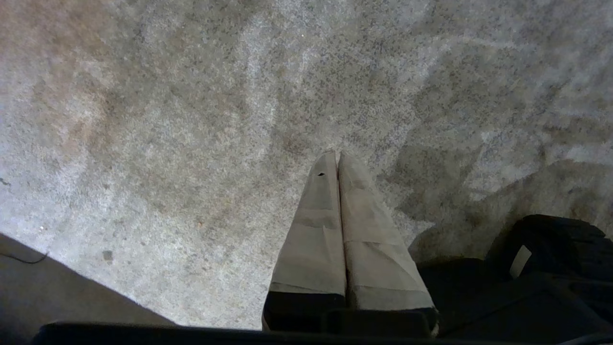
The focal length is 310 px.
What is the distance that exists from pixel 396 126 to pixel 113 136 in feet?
1.303

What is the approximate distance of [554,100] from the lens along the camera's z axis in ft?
1.284

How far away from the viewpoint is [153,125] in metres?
0.432

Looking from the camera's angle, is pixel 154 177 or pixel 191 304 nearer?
pixel 154 177

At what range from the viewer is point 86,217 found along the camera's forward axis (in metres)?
0.501

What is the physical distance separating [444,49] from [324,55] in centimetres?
14.5

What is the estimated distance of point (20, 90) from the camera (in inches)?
16.66

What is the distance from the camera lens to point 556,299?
0.904 feet

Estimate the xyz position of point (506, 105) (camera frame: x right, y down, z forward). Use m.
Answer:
(0.258, -0.091, 0.397)

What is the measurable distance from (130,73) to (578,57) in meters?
0.558

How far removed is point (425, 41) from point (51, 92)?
49.5cm

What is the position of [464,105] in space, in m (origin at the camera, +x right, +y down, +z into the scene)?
(0.205, -0.092, 0.400)

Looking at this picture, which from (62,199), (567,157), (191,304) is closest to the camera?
(567,157)

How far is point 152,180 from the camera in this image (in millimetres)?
466

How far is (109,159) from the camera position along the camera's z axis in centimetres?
45.6

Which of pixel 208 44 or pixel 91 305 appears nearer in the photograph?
pixel 208 44

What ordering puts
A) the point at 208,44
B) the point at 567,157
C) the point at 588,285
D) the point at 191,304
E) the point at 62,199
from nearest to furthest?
the point at 588,285 < the point at 208,44 < the point at 567,157 < the point at 62,199 < the point at 191,304

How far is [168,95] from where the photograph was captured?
0.414 m

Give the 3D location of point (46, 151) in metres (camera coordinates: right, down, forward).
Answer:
(-0.385, -0.037, 0.457)

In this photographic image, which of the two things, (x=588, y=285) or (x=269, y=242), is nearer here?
(x=588, y=285)

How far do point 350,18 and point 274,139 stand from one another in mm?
178

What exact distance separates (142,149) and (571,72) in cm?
57.3

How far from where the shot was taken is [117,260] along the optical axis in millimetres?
533
